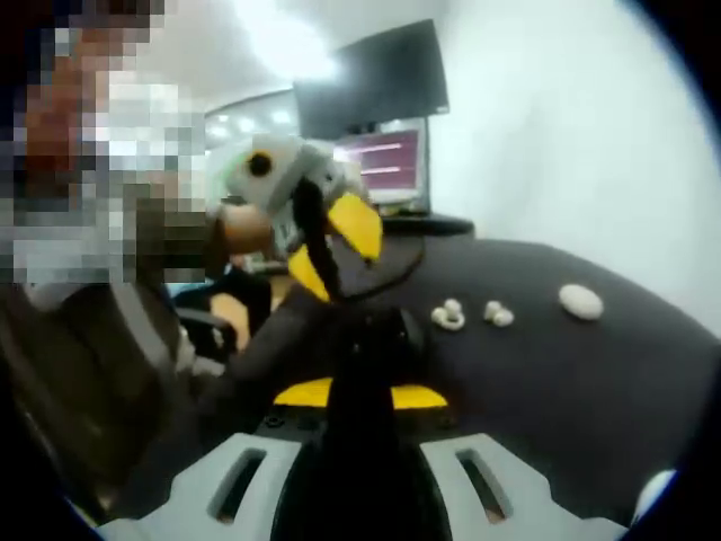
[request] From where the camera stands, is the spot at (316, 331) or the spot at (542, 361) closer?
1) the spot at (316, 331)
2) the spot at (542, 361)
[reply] 2
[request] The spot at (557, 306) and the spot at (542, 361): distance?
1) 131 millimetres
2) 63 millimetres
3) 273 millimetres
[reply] 1
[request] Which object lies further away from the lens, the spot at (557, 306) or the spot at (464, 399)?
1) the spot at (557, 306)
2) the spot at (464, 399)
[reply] 1
